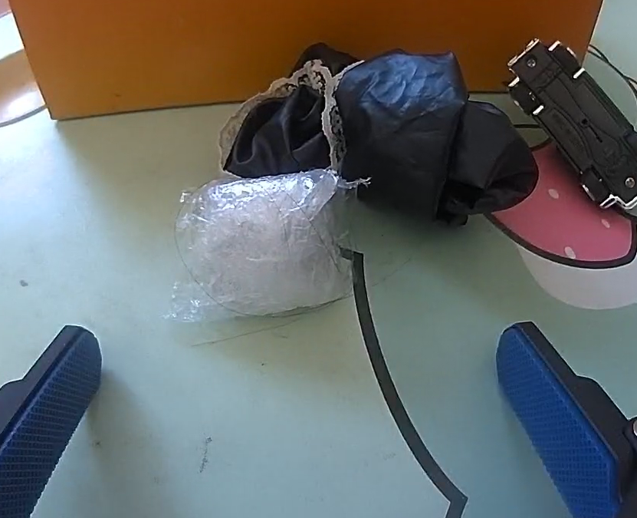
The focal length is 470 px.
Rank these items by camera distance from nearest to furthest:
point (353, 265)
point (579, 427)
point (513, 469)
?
point (579, 427) → point (513, 469) → point (353, 265)

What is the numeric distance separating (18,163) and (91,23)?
0.069 m

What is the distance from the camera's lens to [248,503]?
0.332 ft

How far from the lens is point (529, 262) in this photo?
0.477ft

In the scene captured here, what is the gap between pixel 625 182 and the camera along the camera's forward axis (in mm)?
151

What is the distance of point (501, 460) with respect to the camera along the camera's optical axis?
0.350ft

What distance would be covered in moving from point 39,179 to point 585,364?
206mm

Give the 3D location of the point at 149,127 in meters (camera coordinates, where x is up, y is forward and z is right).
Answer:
(0.055, 0.187, -0.071)

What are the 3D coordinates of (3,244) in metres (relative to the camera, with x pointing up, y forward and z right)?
(0.002, 0.147, -0.115)

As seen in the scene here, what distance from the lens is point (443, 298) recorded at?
0.451ft

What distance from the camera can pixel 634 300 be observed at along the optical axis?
135 millimetres

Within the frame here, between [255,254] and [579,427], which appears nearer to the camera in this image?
[579,427]

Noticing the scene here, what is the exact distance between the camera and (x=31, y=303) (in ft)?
0.437

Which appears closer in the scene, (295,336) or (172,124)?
(295,336)

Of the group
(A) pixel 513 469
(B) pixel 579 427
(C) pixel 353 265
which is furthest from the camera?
(C) pixel 353 265

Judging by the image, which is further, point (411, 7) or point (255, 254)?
point (411, 7)

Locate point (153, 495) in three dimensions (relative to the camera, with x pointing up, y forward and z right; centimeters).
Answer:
(-5.9, 10.1, -3.8)

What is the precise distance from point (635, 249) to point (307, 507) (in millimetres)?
141

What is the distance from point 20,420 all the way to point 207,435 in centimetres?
4.9

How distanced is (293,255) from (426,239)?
0.166ft

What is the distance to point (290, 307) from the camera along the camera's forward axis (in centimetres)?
12.7

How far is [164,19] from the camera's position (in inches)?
6.34

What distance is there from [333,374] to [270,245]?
37 millimetres
